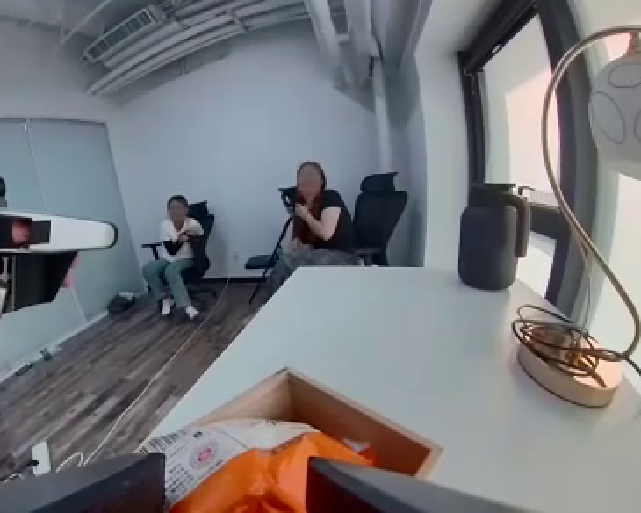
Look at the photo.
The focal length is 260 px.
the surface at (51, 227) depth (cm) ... 13
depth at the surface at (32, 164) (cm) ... 169
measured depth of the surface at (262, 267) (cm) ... 248
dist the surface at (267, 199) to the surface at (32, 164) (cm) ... 245
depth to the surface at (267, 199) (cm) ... 284
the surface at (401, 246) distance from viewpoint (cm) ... 252
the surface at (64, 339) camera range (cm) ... 180
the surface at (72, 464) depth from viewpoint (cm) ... 62
